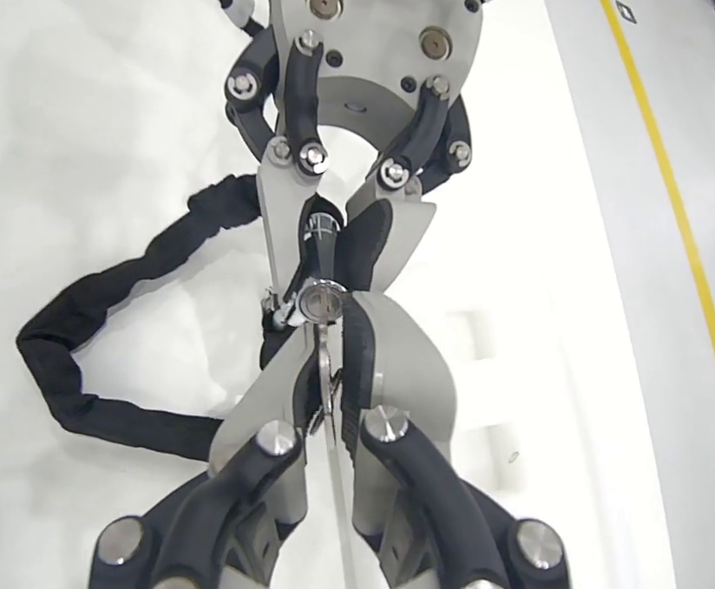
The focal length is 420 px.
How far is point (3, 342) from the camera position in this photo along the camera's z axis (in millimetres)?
224

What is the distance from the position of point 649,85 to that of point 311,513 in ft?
7.95

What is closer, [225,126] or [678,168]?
[225,126]

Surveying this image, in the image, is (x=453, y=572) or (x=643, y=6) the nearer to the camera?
(x=453, y=572)

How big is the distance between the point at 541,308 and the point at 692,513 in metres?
1.49

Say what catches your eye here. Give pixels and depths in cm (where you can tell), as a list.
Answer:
- key (323,377)
- keyhole (320,304): 13.5 cm

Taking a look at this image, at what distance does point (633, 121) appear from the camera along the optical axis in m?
1.77

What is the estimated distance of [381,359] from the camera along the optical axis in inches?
3.93

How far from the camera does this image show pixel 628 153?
1680 millimetres

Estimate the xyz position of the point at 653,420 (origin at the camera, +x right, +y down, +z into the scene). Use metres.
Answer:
(0.958, 0.409, 1.298)

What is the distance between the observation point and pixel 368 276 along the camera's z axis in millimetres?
139

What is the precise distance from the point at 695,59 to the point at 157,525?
317.9 centimetres

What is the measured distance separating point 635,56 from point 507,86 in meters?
2.09

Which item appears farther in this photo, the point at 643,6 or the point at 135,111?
the point at 643,6

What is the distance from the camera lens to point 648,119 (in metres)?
1.83

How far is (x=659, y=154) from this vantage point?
5.834 feet

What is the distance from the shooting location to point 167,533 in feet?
0.22

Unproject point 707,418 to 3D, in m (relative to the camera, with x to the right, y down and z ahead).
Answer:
(1.252, 0.442, 1.415)
